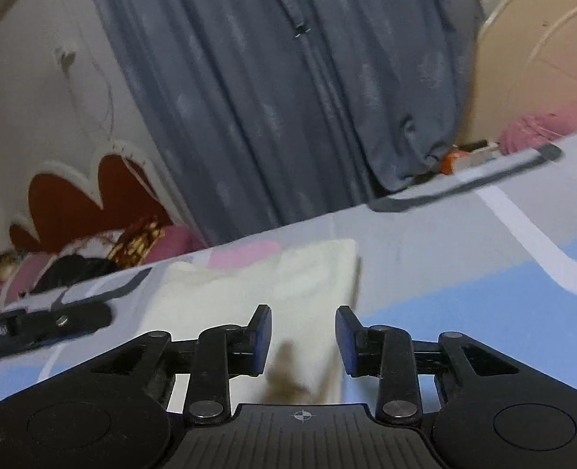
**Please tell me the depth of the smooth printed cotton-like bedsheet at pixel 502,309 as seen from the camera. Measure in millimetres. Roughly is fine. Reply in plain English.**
The smooth printed cotton-like bedsheet at pixel 502,309 appears at a camera distance of 176 millimeters.

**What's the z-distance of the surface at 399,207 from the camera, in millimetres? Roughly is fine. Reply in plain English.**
The camera is separated from the surface at 399,207 by 324 millimeters.

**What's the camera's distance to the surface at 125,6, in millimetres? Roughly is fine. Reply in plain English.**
The estimated depth of the surface at 125,6 from the camera is 891 millimeters.

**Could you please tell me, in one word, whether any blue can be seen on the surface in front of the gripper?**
Yes

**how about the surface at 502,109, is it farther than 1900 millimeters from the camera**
No.

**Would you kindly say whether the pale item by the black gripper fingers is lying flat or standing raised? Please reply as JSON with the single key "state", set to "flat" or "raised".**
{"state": "raised"}

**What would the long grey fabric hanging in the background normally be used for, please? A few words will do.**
Covering a window or doorway

